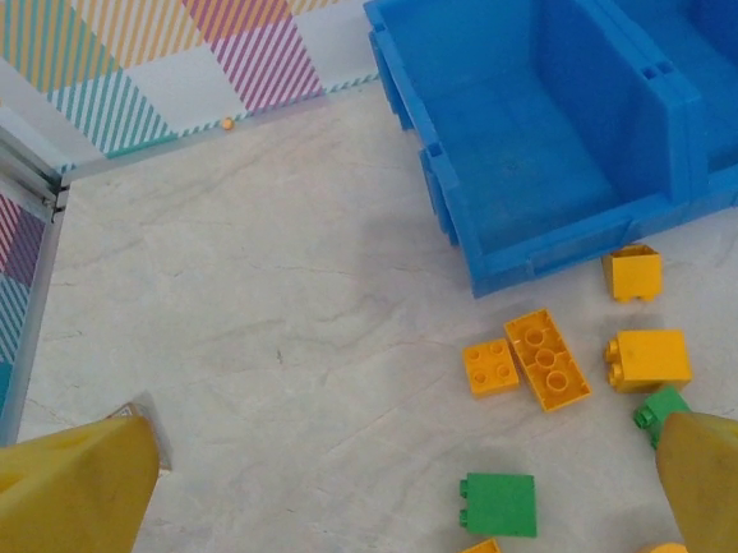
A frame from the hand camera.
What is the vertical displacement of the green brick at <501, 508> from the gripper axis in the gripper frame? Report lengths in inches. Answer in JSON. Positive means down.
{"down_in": 7.1}
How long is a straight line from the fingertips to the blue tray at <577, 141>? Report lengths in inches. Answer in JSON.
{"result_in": 15.2}
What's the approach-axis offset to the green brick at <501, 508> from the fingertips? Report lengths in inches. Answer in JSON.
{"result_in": 4.7}
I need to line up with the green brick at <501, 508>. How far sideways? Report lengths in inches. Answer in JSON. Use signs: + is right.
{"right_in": 2.2}
